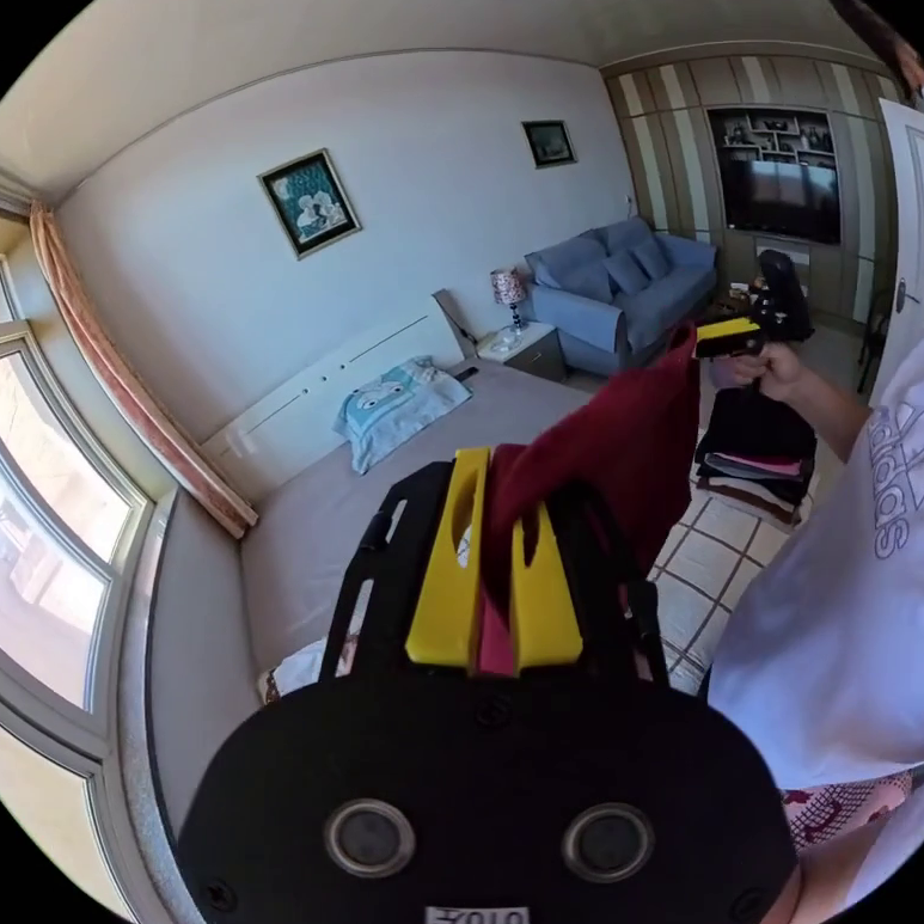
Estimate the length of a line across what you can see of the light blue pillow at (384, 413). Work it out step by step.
Physical span ~ 77.1 cm
Opposite edges: (348, 440), (443, 371)
Span in the image = sqrt((443 - 348)**2 + (440 - 371)**2) = 117 px
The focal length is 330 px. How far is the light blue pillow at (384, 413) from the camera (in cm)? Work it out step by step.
Distance = focal length * physical span / span in the image = 330 * 77.1 / 117 = 217.5 cm
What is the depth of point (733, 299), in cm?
222.7
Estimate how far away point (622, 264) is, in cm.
276.7
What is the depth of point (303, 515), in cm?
174.9
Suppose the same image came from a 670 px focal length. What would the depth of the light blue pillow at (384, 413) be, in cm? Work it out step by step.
Distance = focal length * physical span / span in the image = 670 * 77.1 / 117 = 441.5 cm
